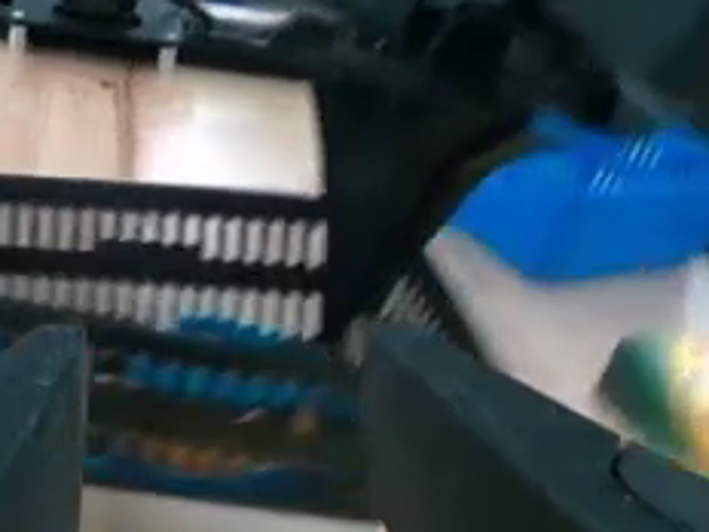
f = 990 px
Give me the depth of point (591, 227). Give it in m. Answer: 0.524 meters.
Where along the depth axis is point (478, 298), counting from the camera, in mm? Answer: 504 millimeters.
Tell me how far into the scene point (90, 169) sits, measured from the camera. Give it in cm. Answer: 52.4 centimeters.
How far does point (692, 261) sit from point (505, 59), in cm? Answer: 35.3 centimeters.
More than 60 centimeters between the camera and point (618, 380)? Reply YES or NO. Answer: NO.
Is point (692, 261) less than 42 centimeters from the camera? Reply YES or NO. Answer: NO.
